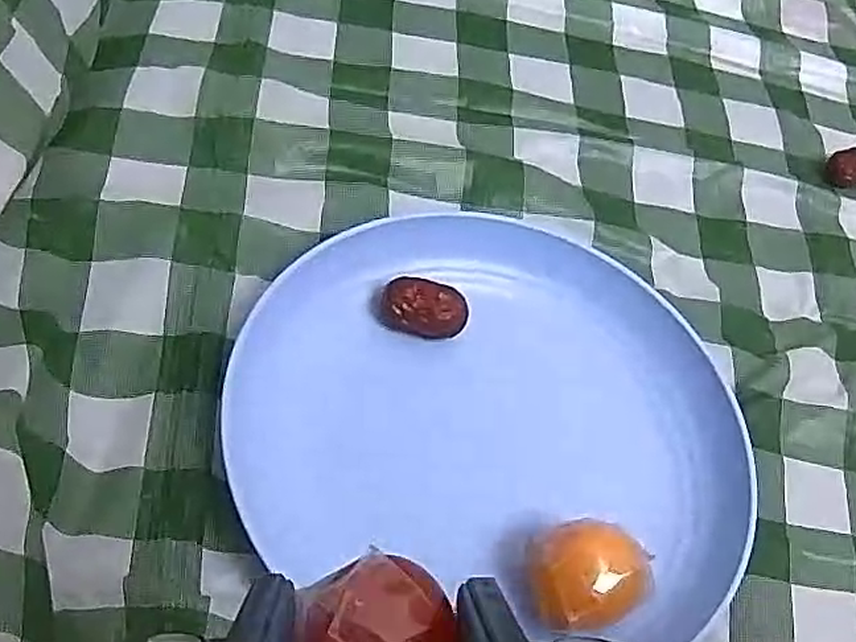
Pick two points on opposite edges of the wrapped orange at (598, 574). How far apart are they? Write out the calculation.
True span: about 4.3 cm
Edge pixels: (524, 582), (652, 569)
Apparent span = sqrt((652 - 524)^2 + (582 - 569)^2) = 129 px
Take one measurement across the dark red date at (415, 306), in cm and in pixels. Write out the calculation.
True span: about 3.5 cm
Edge pixels: (378, 296), (467, 320)
Apparent span = sqrt((467 - 378)^2 + (320 - 296)^2) = 92 px
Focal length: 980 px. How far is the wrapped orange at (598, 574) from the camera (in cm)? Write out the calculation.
Depth = focal length * true span / apparent span = 980 * 4.3 / 129 = 32.7 cm
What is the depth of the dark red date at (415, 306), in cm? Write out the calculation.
Depth = focal length * true span / apparent span = 980 * 3.5 / 92 = 37.3 cm
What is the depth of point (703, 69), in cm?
50.9
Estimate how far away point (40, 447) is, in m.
0.31
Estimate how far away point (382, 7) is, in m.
0.49
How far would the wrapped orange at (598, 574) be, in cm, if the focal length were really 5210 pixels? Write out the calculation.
Depth = focal length * true span / apparent span = 5210 * 4.3 / 129 = 173.7 cm
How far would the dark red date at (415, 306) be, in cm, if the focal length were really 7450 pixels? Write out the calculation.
Depth = focal length * true span / apparent span = 7450 * 3.5 / 92 = 283.4 cm
